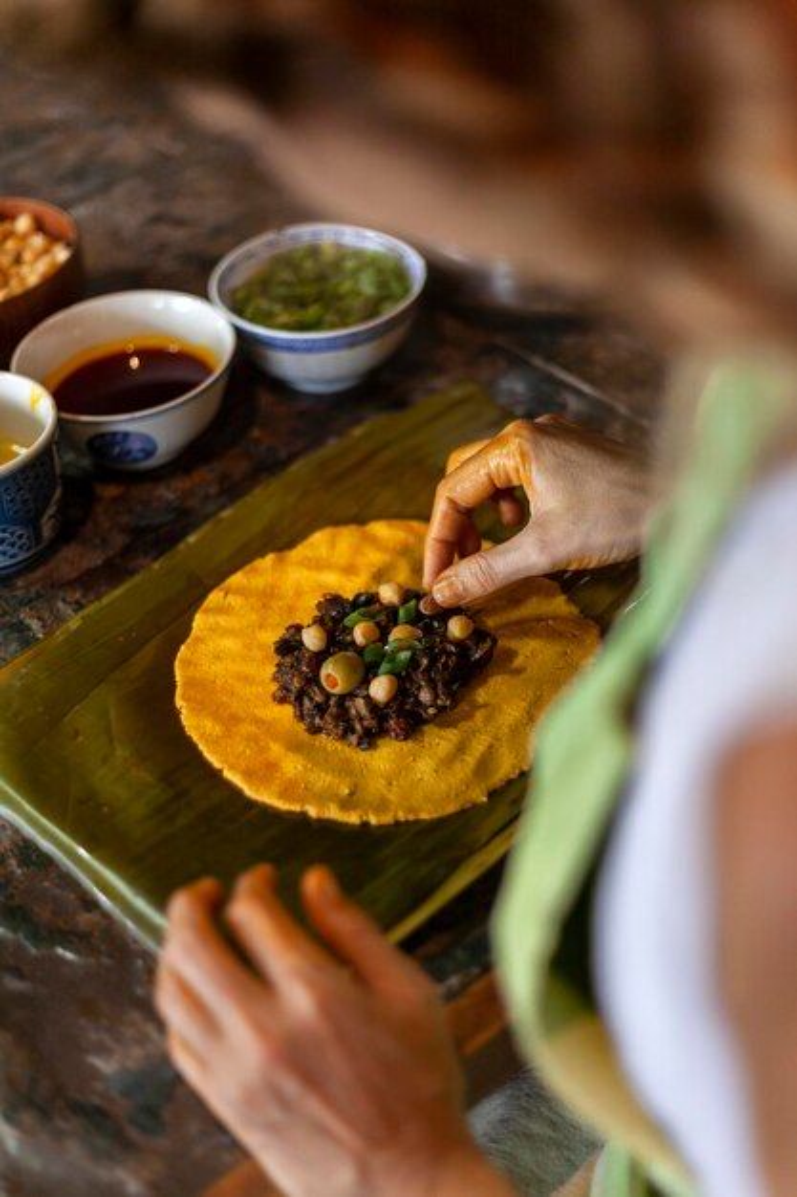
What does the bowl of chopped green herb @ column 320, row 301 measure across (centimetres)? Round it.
12 centimetres.
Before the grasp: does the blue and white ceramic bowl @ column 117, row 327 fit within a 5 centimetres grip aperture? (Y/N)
N.
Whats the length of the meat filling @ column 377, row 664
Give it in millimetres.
104 millimetres.
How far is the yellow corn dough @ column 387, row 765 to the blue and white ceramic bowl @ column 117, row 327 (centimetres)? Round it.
34 centimetres.
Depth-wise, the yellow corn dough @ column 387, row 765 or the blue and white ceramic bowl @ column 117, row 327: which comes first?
The yellow corn dough.
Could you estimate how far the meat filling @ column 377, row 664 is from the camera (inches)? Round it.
38 inches.
